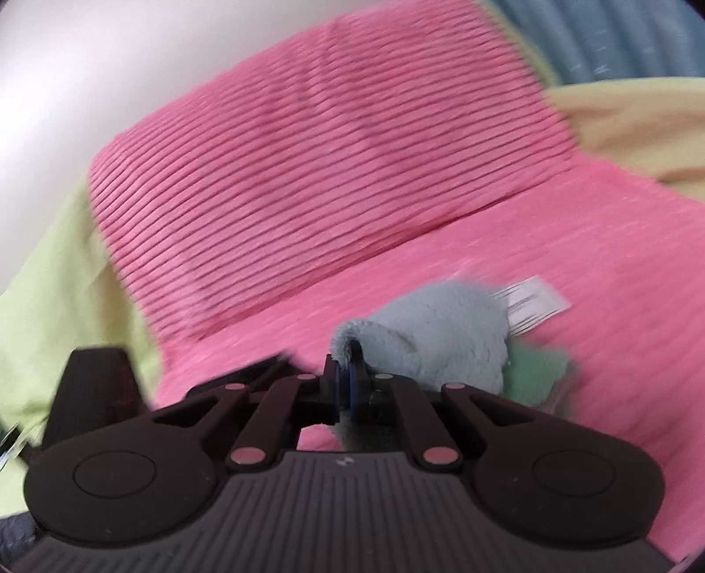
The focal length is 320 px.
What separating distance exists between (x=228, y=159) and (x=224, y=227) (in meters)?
0.112

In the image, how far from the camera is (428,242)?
485 mm

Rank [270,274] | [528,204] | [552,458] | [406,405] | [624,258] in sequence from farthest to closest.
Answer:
1. [270,274]
2. [528,204]
3. [624,258]
4. [406,405]
5. [552,458]

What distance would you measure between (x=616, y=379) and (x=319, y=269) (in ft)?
1.449

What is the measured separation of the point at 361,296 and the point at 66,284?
68.3 centimetres

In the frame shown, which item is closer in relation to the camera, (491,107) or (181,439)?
(181,439)

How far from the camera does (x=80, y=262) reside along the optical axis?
0.554m

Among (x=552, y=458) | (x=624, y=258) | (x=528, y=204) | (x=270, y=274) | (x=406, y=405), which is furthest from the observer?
(x=270, y=274)

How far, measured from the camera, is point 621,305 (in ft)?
0.650

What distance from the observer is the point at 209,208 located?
50.3 centimetres

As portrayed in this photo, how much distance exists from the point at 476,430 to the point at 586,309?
0.225 m

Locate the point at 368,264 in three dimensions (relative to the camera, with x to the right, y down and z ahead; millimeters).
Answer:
(31, -40, 516)

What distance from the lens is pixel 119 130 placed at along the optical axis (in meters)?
0.599

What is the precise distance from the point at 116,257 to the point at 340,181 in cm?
44.7

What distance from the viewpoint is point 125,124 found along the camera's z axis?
59.7 cm

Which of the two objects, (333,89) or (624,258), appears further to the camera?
(333,89)

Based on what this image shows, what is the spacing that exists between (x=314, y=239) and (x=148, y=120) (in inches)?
15.96

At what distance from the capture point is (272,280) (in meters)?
0.533

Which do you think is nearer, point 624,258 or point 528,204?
point 624,258

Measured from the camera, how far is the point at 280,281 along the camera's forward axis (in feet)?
1.750

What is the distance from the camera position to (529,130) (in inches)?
19.11

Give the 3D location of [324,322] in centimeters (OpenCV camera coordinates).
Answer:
(-3.0, 4.0, 41.7)

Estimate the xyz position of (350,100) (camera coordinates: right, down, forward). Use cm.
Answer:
(0.4, -30.7, 47.9)
